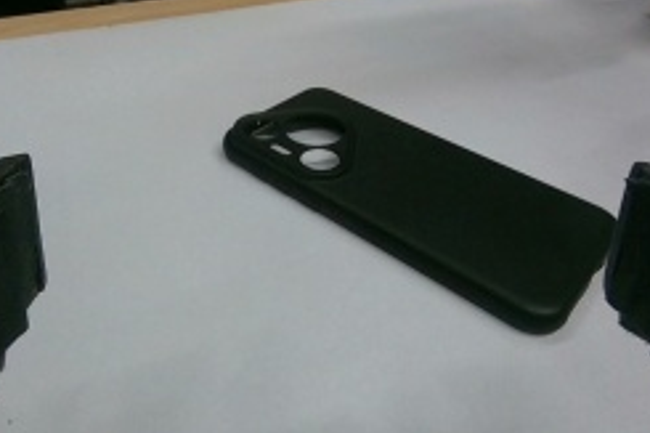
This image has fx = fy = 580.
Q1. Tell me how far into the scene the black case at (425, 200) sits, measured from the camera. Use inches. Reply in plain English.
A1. Looking through the camera, the black case at (425, 200) is about 9.4in away.

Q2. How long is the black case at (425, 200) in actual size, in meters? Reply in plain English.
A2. The maximum extent of the black case at (425, 200) is roughly 0.159m.

